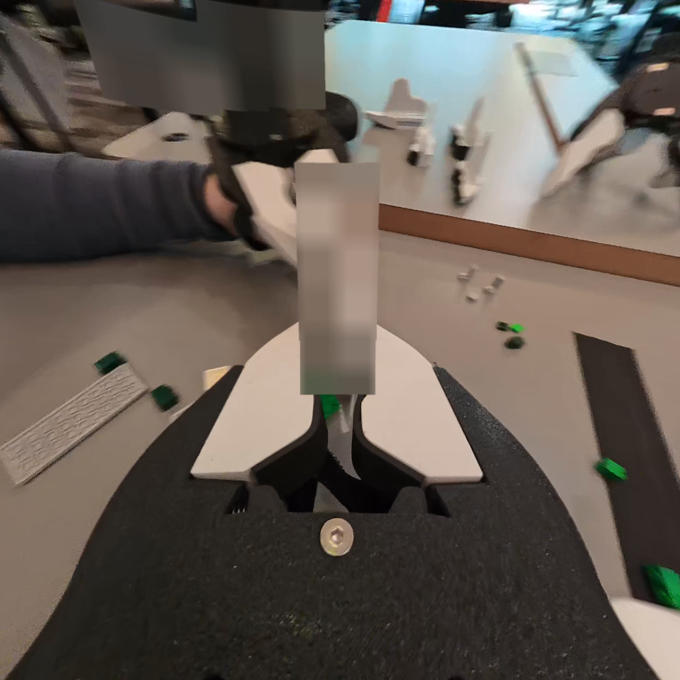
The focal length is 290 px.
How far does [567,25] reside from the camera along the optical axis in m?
3.796

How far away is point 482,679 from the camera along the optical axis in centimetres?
3.6

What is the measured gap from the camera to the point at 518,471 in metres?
0.064

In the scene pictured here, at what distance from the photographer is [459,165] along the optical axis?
1.104 ft

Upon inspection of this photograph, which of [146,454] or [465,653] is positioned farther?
[146,454]

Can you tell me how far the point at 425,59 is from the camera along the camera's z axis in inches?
27.84

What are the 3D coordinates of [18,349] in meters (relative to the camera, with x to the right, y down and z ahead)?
(-0.255, 0.007, 0.226)

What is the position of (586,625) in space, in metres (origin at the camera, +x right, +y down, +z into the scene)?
(0.037, 0.043, 0.043)

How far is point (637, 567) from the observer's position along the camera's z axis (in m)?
0.158

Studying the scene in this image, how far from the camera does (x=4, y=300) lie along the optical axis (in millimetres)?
255

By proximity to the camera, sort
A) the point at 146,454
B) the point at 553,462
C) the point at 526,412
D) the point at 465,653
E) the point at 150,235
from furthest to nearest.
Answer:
the point at 150,235 → the point at 526,412 → the point at 553,462 → the point at 146,454 → the point at 465,653

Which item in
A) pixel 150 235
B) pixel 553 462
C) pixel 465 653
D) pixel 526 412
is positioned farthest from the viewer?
pixel 150 235

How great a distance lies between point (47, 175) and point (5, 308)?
0.121 metres

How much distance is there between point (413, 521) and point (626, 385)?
0.899 ft

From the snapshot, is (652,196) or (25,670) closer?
(25,670)

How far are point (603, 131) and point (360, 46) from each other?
0.786 metres

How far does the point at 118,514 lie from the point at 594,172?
0.553m

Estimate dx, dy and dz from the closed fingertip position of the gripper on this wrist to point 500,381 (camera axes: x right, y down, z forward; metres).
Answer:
(0.126, 0.042, 0.081)

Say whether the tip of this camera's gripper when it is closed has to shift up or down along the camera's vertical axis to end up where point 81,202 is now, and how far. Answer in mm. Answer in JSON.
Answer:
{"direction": "up", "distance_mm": 111}

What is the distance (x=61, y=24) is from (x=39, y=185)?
0.319 metres

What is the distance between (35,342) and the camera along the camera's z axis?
0.230m

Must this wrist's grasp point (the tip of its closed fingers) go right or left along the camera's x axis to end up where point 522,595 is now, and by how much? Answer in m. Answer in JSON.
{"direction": "right", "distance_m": 0.027}

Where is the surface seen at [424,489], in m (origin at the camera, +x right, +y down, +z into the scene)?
(0.018, 0.032, 0.062)

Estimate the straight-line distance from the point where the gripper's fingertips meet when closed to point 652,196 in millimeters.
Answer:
448

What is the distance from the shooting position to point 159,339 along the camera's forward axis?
0.775 ft
